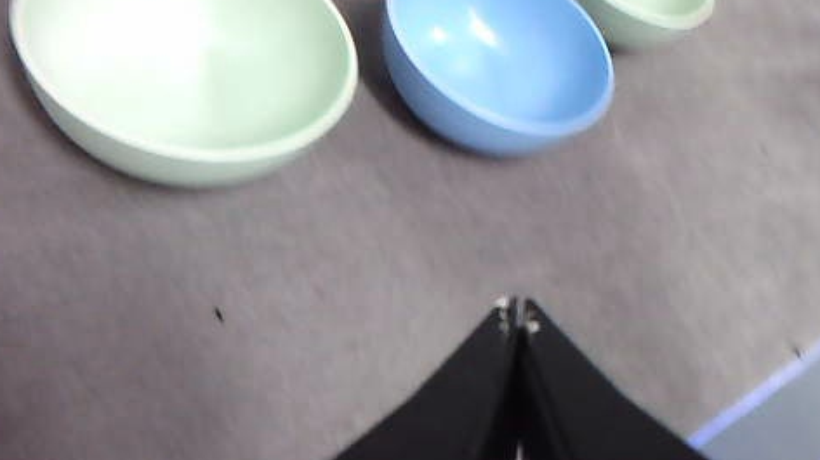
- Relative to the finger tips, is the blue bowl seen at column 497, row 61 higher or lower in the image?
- higher
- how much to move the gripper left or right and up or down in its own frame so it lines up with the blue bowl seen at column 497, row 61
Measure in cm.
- left 1.2 cm, down 3.8 cm
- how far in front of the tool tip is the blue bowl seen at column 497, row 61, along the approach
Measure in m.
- about 0.366 m
